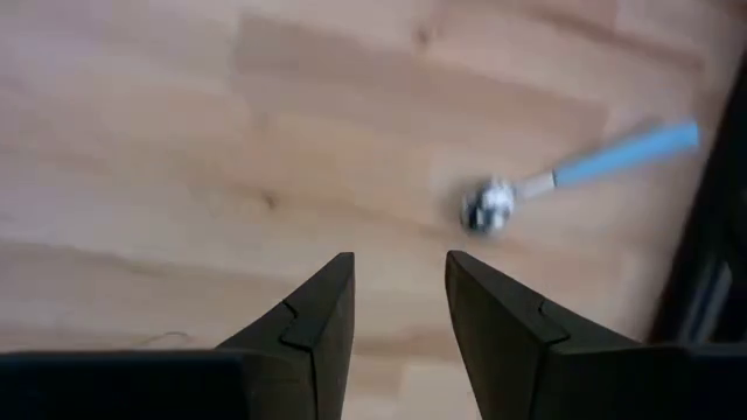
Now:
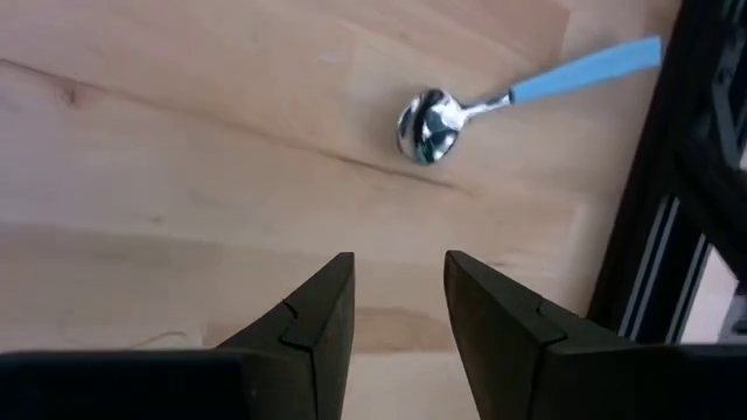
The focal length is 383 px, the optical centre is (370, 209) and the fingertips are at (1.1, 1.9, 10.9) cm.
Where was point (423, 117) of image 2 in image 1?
[480, 199]
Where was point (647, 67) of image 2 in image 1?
[686, 146]
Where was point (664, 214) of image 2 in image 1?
[715, 267]
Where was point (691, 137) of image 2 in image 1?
[738, 198]
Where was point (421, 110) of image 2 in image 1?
[479, 194]
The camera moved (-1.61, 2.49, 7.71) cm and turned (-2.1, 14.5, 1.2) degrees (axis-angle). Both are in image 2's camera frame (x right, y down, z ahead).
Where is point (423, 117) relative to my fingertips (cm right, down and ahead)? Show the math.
Same point in image 1: (480, 199)
Lens distortion: small
Without the rotation = (480, 199) rotated by (2.1, -14.5, -1.2) degrees = (380, 184)
Parallax in y = 184 − 117 = 67 px
Pixels from centre = 184 − 209 = -25 px
Depth = (focal length × move down − pixels from centre × move ahead) ÷ parallax = (383 × 2.49 − (-25) × 7.71) ÷ 67 = (953.67 − (-192.75)) ÷ 67 = 1146.42 ÷ 67 = 17.1 cm
Right of the camera = (x − centre x) × depth ÷ focal length = (423 − 370) × 17.1 ÷ 383 = 2.4 cm
Down from the camera = (y − centre y) × depth ÷ focal length = (117 − 209) × 17.1 ÷ 383 = -4.1 cm
From the fingertips = (right, down, depth) − fingertips = (2.4, -4.1, 17.1) − (1.1, 1.9, 10.9) = (1.3, -6.0, 6.2) cm
If I closed now, would that point be between the fingertips? no
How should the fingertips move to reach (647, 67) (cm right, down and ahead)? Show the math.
Same point in image 1: (686, 146)
Lens distortion: small
Without the rotation = (686, 146) rotated by (2.1, -14.5, -1.2) degrees = (549, 137)
Parallax in x = 549 − 647 = -98 px
Pixels from centre = 549 − 370 = 179 px
Depth = (focal length × move right − pixels from centre × move ahead) ÷ parallax = (383 × (-1.61) − 179 × 7.71) ÷ (-98) = (-616.63 − 1380.09) ÷ (-98) = -1996.72 ÷ (-98) = 20.4 cm
Right of the camera ≈ 15.0 cm
Down from the camera ≈ -7.7 cm
From the fingertips = (right, down, depth) − fingertips = (15.0, -7.7, 20.4) − (1.1, 1.9, 10.9) = (13.9, -9.6, 9.5) cm
If I closed now, would that point be between the fingertips? no
